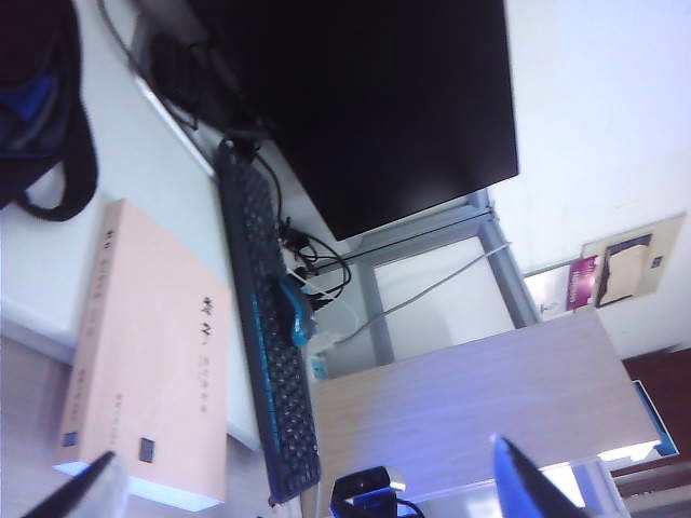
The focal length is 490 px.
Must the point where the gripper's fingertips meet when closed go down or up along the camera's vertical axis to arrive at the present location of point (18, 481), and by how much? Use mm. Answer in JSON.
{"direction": "down", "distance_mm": 106}

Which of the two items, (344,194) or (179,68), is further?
(344,194)

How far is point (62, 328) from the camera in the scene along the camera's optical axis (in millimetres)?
324

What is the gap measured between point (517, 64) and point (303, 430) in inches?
25.35

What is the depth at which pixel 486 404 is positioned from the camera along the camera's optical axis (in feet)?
2.352

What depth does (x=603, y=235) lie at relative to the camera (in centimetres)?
122.8

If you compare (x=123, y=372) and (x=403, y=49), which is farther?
(x=403, y=49)

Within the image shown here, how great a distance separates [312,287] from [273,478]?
0.456 metres

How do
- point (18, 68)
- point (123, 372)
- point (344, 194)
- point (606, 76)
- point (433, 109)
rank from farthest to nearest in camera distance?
point (606, 76) → point (344, 194) → point (433, 109) → point (123, 372) → point (18, 68)

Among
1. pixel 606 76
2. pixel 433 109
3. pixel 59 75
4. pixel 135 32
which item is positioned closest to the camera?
pixel 59 75

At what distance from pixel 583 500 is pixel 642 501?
7.319ft

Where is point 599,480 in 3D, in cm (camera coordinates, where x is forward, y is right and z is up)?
(69.7, 34.7, -31.2)

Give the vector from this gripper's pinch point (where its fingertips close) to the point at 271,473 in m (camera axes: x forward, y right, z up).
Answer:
(0.424, -0.078, -0.187)

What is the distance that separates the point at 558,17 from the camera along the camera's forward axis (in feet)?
2.412

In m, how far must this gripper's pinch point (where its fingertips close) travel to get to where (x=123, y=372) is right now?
0.283

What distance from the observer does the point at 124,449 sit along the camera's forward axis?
31.3 centimetres

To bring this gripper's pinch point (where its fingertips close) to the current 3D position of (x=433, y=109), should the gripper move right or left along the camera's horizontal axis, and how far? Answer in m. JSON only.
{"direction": "right", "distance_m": 0.113}

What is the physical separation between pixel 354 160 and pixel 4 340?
47.5cm

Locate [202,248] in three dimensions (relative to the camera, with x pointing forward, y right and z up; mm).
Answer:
(544, -169, 13)

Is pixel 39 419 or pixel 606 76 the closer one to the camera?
pixel 39 419

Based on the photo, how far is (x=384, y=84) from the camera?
1.994 ft

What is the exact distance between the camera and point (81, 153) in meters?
0.352

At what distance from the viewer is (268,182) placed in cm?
74.7

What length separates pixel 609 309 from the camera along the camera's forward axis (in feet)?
5.117

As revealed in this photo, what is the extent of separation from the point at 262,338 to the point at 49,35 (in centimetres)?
37.9

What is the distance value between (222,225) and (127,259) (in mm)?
242

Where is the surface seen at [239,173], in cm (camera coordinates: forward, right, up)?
(65.1, -15.3, 11.6)
